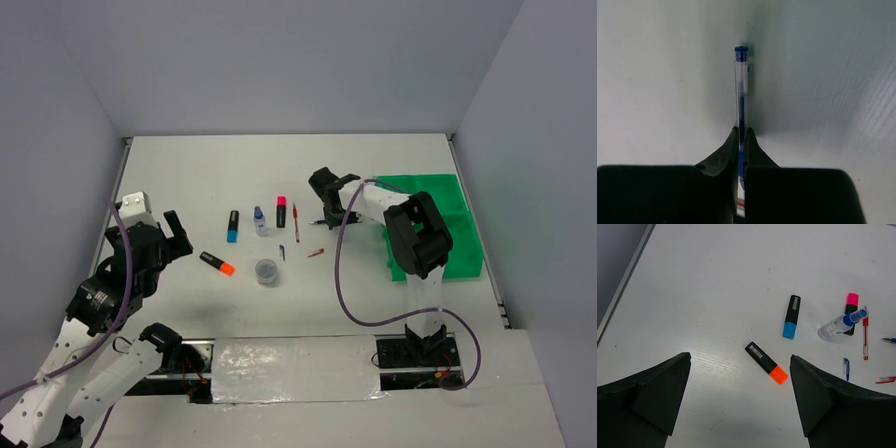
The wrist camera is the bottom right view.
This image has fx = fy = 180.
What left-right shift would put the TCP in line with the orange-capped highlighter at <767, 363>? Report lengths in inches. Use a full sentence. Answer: Centering the tool tip on the orange-capped highlighter at <767, 363> calls for a sideways translation of 1.9 inches to the right.
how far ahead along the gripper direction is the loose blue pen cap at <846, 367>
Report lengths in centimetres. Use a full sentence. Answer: Moving straight along its axis, the tool tip reaches the level of the loose blue pen cap at <846, 367> after 12.7 centimetres.
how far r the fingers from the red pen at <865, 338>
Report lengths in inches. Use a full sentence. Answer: The distance separating the red pen at <865, 338> from the fingertips is 15.9 inches.
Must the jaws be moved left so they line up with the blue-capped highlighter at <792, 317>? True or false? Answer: False
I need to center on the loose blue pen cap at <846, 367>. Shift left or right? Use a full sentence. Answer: Relative to the end effector, the loose blue pen cap at <846, 367> falls on the right.
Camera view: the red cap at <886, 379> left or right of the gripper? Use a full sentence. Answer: Aligning the TCP with the red cap at <886, 379> requires a shift to the right.
